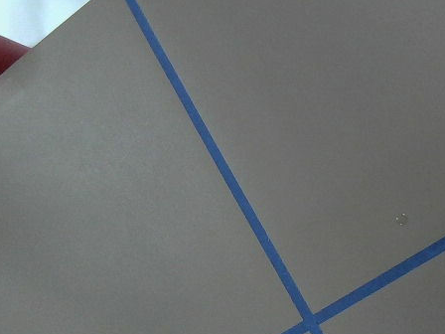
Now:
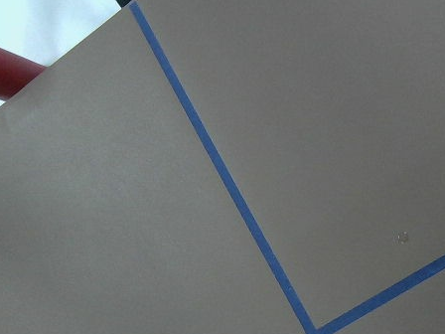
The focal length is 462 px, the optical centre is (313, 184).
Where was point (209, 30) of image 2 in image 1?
[198, 6]
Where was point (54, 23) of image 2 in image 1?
[39, 2]
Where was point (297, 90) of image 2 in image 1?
[291, 68]
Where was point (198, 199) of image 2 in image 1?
[190, 182]
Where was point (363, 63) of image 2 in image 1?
[359, 38]
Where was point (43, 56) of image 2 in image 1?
[28, 36]
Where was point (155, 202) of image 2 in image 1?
[146, 185]
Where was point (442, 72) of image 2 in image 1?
[442, 47]
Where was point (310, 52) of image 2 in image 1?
[304, 27]
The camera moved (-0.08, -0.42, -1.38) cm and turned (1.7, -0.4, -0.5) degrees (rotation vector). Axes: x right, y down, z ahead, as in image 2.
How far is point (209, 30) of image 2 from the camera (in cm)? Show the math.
Same point in image 1: (198, 6)
Lens distortion: small
With the camera's turn undone = (198, 6) rotated by (-1.7, 0.4, 0.5) degrees = (204, 21)
Disparity in y = 21 - 30 = -9 px, too small to triangulate
Estimated depth ≈ 47.1 cm
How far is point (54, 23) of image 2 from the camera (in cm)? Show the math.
Same point in image 1: (39, 2)
Lens distortion: small
With the camera's turn undone = (39, 2) rotated by (-1.7, 0.4, 0.5) degrees = (48, 16)
Disparity in y = 16 - 23 = -7 px, too small to triangulate
Estimated depth ≈ 64.1 cm
